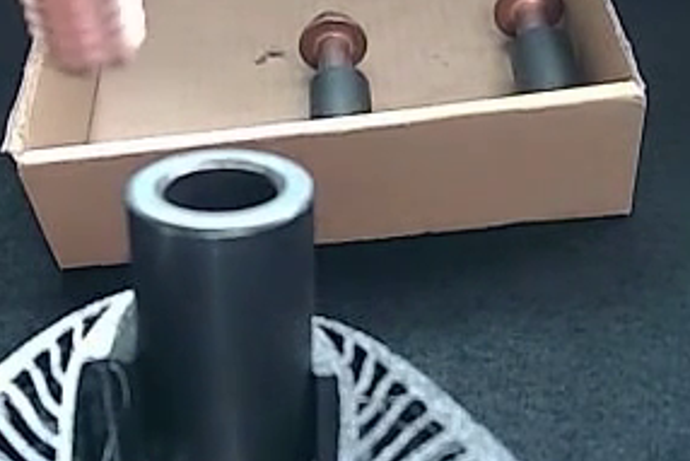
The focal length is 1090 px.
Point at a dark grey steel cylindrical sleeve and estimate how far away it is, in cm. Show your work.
Pixel: (211, 370)
Opposite edges: (138, 335), (310, 335)
Span in the image = 310 - 138 = 172 px
Actual span ~ 1.9 cm
Depth = focal length * actual span / span in the image = 1090 * 1.9 / 172 = 12.0 cm
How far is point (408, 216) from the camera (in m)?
0.29
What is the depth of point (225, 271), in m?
0.12
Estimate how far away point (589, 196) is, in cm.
28.5
